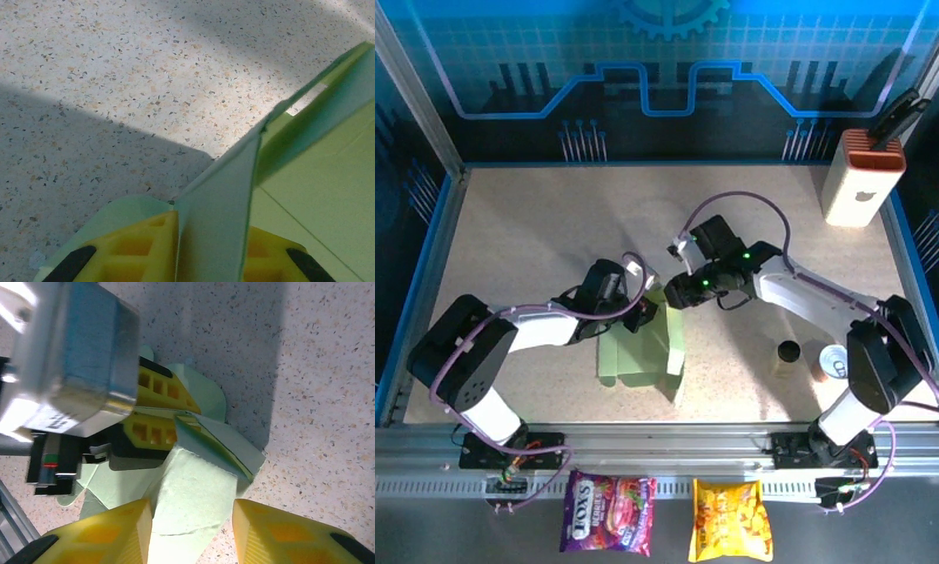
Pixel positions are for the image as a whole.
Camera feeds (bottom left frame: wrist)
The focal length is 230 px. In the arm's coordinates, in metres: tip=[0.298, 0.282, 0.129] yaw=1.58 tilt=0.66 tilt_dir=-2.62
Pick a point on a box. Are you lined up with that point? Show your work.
Box: at (193, 487)
Where the gripper would land if lowered vertically: (199, 505)
Error right in the image ≈ -0.002 m
Error up in the image ≈ 0.008 m
Image right, in the arm's axes = (cos(yaw), sin(yaw)) = (cos(1.58), sin(1.58)) = (-0.009, 1.000)
Image up, in the arm's axes = (-sin(yaw), cos(yaw)) = (-1.000, -0.009)
Move = error right × image right + error up × image up = -0.002 × (-0.009, 1.000) + 0.008 × (-1.000, -0.009) = (-0.008, -0.002) m
New position = tip + move = (0.298, 0.282) + (-0.008, -0.002) = (0.290, 0.280) m
Distance to move = √((-0.008)² + (-0.002)²) = 0.008 m
Lined up (within 0.02 m)? 0.008 < 0.02, so yes
